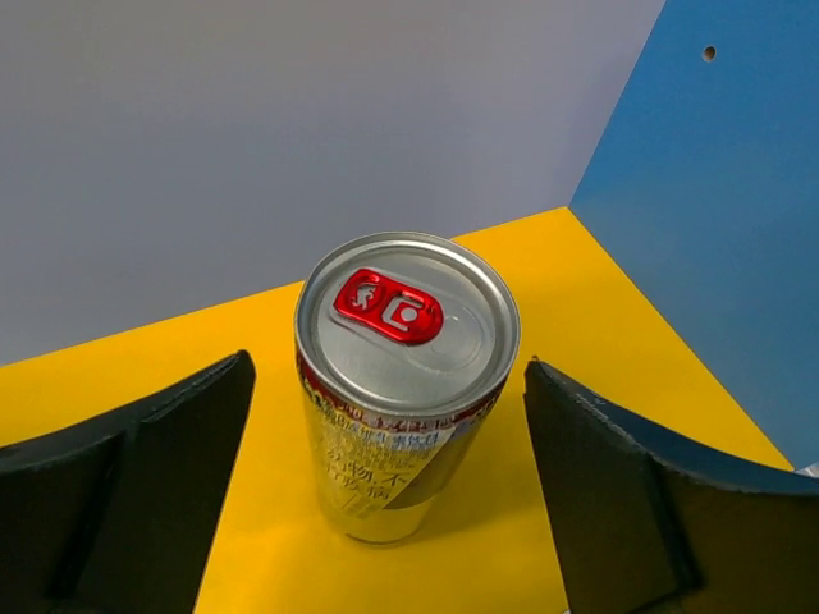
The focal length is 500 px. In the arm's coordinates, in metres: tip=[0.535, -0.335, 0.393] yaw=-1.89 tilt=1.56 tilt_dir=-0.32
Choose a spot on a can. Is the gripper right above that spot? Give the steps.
Can: at (407, 322)
Where the gripper would land: (387, 369)
Gap right in the image ≈ 0.002 m
Gap up in the image ≈ -0.011 m (as if seen from straight overhead; perspective puts the point's pixel above the landing spot)
Image right, in the arm's axes = (cos(yaw), sin(yaw)) = (cos(-1.89), sin(-1.89)) = (-0.314, -0.949)
Image up, in the arm's axes = (-sin(yaw), cos(yaw)) = (0.949, -0.314)
Move = gap right * image right + gap up * image up = 0.002 * (-0.314, -0.949) + (-0.011) * (0.949, -0.314) = (-0.011, 0.002) m
Goal = tip + move = (0.535, -0.335) + (-0.011, 0.002) = (0.524, -0.333) m
Length of the move = sqrt((-0.011)^2 + 0.002^2) = 0.011 m
Lined up (within 0.02 m)? 0.011 < 0.02, so yes
